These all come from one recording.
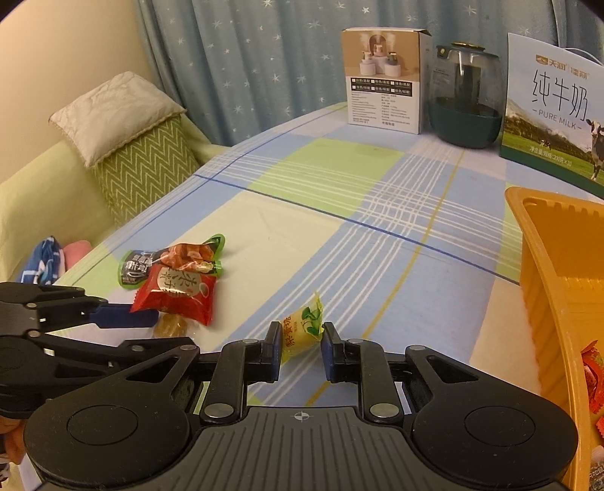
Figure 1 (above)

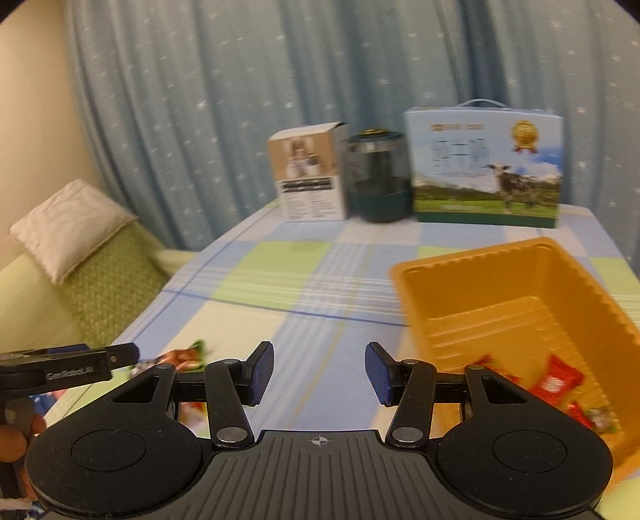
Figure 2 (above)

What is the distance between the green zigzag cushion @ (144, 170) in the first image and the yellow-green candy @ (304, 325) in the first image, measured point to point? About 97.9 cm, straight-line.
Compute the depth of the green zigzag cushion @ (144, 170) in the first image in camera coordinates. Estimated at 86.1 cm.
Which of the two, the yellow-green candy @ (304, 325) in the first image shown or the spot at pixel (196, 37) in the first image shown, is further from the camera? That would be the spot at pixel (196, 37) in the first image shown.
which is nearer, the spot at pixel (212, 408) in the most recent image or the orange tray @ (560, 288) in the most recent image The spot at pixel (212, 408) in the most recent image, I think.
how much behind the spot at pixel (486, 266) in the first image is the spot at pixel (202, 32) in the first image Close to 55.0 cm.
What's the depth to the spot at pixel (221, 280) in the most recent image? The spot at pixel (221, 280) in the most recent image sits about 48.6 cm away.
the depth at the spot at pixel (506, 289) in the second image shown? Approximately 30.0 cm.
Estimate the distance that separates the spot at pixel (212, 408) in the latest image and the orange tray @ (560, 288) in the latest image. Estimated: 35.2 cm.
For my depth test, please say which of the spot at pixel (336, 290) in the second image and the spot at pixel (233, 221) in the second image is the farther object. The more distant is the spot at pixel (233, 221) in the second image.
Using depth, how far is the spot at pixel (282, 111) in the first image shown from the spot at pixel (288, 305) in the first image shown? About 81.5 cm, straight-line.
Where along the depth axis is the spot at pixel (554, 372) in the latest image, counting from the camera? Depth: 18.9 cm.
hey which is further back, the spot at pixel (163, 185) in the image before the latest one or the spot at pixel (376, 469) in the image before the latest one I'd go with the spot at pixel (163, 185) in the image before the latest one.
